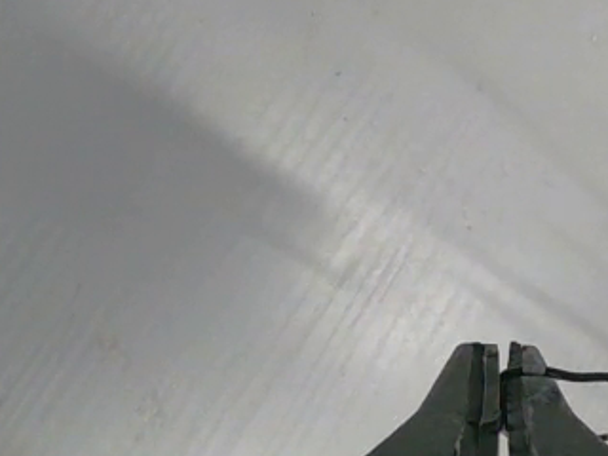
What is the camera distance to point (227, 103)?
20.8cm

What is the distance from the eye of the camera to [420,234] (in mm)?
223

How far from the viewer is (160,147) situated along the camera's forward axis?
0.207m

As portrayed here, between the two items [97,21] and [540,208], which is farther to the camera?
[540,208]

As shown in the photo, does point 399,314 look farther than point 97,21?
Yes

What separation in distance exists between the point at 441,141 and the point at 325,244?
0.134 ft

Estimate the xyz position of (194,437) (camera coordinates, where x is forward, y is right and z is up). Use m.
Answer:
(0.221, -0.027, -0.053)

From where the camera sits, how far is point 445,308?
228mm

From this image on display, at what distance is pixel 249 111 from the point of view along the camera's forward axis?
8.24 inches

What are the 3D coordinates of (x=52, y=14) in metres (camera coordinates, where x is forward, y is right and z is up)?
(0.199, -0.052, 0.046)

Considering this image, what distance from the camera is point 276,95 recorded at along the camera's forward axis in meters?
0.210

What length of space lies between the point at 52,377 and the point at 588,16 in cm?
16.5

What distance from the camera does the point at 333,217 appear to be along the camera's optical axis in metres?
0.218

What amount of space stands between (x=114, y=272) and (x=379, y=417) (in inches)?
3.09

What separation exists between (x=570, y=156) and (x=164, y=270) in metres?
0.113

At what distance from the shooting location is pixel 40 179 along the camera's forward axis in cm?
20.4

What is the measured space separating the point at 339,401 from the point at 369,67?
8.9cm

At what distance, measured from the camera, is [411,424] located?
0.328 ft

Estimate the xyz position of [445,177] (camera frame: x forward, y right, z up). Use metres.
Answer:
(0.222, 0.038, 0.014)

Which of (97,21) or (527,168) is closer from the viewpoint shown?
(97,21)

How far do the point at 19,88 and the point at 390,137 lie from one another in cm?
8.4
